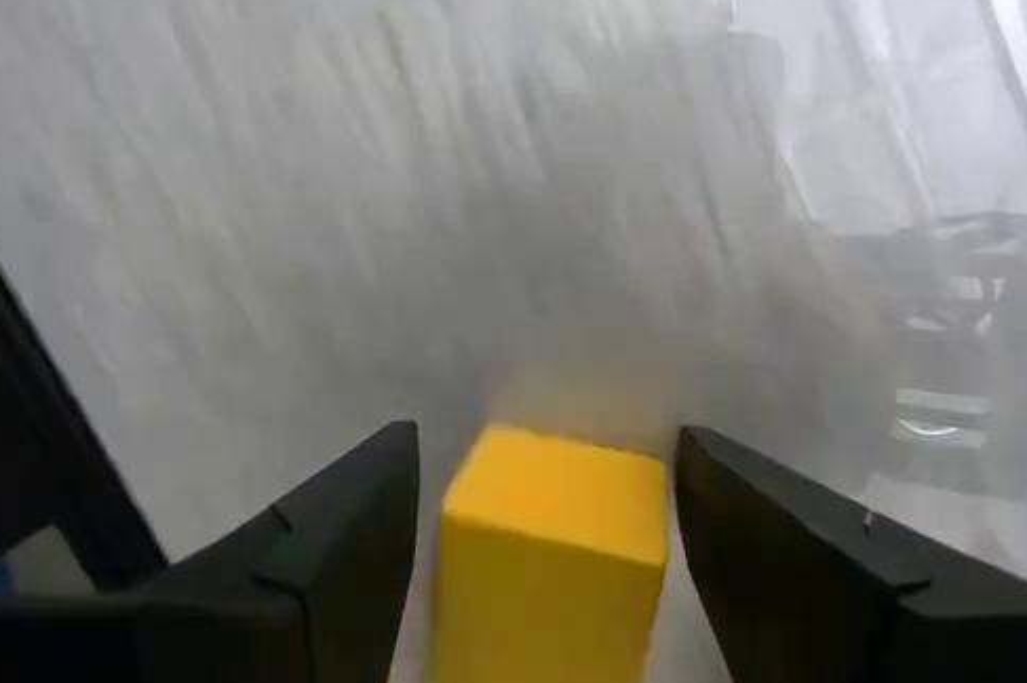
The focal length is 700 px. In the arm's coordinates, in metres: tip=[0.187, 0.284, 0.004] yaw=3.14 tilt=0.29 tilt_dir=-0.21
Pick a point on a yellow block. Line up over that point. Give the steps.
Yellow block: pixel (553, 557)
Going straight down, the gripper lands at: (558, 456)
Offset right in the picture ~ 0.004 m
Offset up in the picture ~ -0.003 m
Picture right, in the arm's axes = (cos(yaw), sin(yaw)) = (cos(3.14), sin(3.14)) = (-1.000, 0.002)
Picture up, in the arm's axes = (-sin(yaw), cos(yaw)) = (-0.002, -1.000)
Move = offset right * picture right + offset up * picture up = 0.004 * (-1.000, 0.002) + (-0.003) * (-0.002, -1.000) = (-0.004, 0.003) m
New position = tip + move = (0.187, 0.284) + (-0.004, 0.003) = (0.183, 0.287) m
Distance to move = sqrt((-0.004)**2 + 0.003**2) = 0.005 m
Lined up before the move (within 0.02 m)? 0.005 < 0.02, so yes
